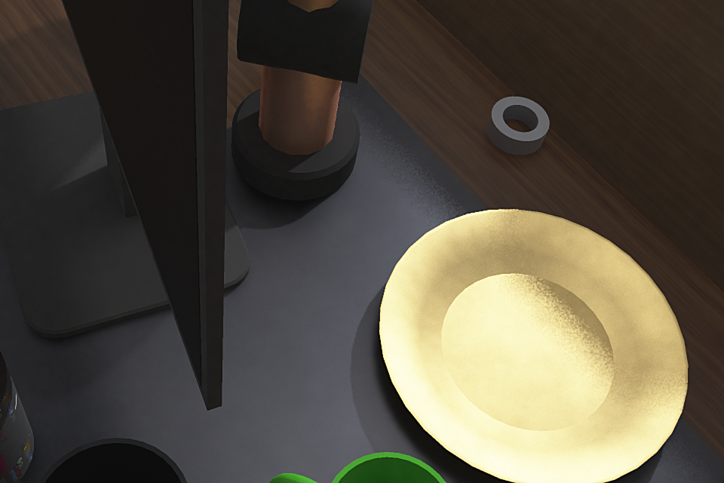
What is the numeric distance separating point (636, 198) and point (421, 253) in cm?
50.1

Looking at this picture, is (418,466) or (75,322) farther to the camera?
(75,322)

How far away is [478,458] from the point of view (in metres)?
0.646

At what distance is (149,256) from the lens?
71.5cm

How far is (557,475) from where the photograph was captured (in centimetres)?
64.8

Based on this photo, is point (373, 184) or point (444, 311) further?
point (373, 184)

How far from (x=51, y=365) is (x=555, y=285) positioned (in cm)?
38.6

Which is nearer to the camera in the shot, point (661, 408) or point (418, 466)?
point (418, 466)

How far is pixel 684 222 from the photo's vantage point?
1098 mm

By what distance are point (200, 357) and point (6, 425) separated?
0.539 feet

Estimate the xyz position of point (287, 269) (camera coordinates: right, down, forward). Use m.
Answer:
(-0.058, 0.022, 0.736)

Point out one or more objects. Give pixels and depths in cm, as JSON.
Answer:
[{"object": "plate", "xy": [533, 348], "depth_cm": 72.0}]

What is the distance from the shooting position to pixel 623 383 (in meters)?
0.710

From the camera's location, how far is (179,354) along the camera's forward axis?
2.244 feet

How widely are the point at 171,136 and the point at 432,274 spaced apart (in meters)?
0.386

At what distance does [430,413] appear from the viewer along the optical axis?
66.2 centimetres

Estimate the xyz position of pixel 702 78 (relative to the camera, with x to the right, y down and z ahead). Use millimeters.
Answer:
(353, -168, 983)

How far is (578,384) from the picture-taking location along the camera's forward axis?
707 mm
